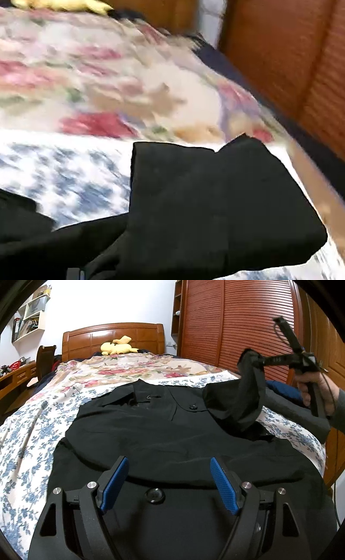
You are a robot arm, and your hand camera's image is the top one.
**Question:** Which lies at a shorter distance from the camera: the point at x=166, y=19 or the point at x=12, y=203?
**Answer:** point at x=12, y=203

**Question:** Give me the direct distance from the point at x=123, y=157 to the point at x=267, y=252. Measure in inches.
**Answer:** 14.0

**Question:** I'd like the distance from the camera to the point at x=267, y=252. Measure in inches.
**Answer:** 5.2

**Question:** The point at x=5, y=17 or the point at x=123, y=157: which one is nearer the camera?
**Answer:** point at x=123, y=157

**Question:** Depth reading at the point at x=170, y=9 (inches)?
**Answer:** 66.2

